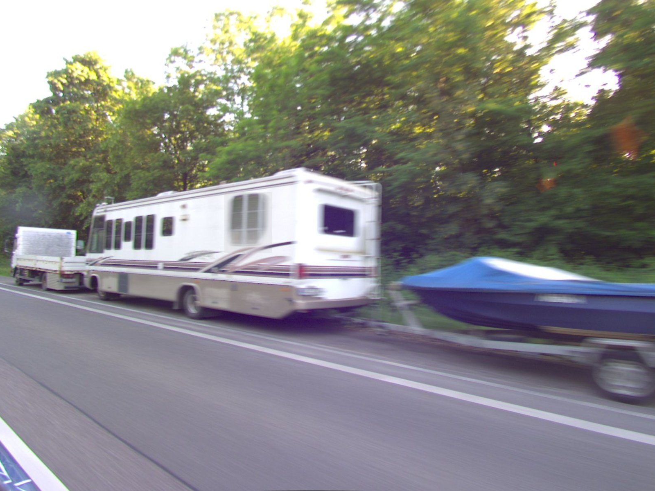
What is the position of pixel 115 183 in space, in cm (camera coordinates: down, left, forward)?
(-425, 1500, 2830)

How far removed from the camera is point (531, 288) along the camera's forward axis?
5205mm

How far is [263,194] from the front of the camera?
8172 mm

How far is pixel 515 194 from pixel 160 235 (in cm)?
1258

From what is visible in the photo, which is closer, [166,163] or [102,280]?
[102,280]

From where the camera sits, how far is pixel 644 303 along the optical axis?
14.9 ft

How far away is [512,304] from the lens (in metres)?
5.47

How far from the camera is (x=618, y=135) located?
14240 mm

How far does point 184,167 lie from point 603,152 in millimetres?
23567

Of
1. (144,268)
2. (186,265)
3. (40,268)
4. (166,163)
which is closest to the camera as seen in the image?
(186,265)

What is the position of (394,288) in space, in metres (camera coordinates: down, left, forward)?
(0.77, -1.21, 7.52)

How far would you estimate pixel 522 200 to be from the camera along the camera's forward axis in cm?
1492

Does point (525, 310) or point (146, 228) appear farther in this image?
point (146, 228)

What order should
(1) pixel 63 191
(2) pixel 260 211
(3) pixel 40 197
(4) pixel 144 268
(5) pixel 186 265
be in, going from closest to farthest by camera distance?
(2) pixel 260 211
(5) pixel 186 265
(4) pixel 144 268
(1) pixel 63 191
(3) pixel 40 197

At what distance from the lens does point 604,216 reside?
47.5 ft

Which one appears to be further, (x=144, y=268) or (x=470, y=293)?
(x=144, y=268)

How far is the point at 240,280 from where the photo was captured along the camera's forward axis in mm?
8444

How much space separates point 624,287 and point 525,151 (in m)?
12.3

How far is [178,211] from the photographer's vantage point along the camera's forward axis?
33.3ft

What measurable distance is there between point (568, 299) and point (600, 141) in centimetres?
1262

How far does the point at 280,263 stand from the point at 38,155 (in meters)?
43.3

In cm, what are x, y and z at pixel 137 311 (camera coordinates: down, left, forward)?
(178, 531, 1121)

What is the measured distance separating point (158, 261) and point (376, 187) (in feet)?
19.8
